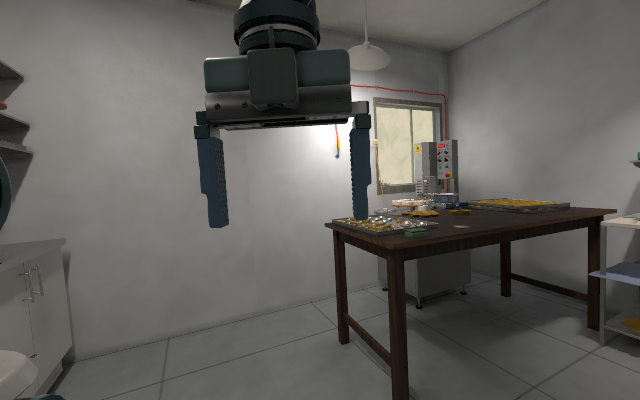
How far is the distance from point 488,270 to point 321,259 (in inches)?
74.37

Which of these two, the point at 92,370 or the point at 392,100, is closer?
the point at 92,370

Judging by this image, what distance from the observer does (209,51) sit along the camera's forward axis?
2.23m

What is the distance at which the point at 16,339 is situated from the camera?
1298 millimetres

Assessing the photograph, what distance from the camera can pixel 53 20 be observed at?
182.4 cm

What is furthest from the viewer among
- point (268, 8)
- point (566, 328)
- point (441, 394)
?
point (566, 328)

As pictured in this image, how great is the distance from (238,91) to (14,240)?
249.1cm

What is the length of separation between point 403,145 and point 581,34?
1.65 m

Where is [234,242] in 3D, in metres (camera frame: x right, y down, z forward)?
(-0.727, 0.362, 2.361)

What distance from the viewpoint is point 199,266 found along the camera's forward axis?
2251 mm

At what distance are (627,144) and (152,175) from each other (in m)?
3.51

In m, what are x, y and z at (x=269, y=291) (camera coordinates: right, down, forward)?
(-0.456, 0.826, 2.505)

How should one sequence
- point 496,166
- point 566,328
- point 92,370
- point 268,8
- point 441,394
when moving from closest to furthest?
point 268,8 < point 441,394 < point 92,370 < point 566,328 < point 496,166

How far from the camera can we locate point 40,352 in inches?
58.23

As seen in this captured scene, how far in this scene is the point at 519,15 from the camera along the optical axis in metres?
2.59

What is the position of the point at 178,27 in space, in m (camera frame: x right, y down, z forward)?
(-1.086, -1.324, 2.129)

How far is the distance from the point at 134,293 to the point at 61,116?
51.98 inches

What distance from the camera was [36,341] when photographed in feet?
4.76

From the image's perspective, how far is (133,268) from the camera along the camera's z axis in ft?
6.76

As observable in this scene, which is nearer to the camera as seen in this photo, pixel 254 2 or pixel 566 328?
pixel 254 2

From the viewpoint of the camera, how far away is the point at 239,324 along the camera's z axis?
2.31m

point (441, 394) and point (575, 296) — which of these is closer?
point (441, 394)

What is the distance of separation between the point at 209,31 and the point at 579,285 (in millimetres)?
3709
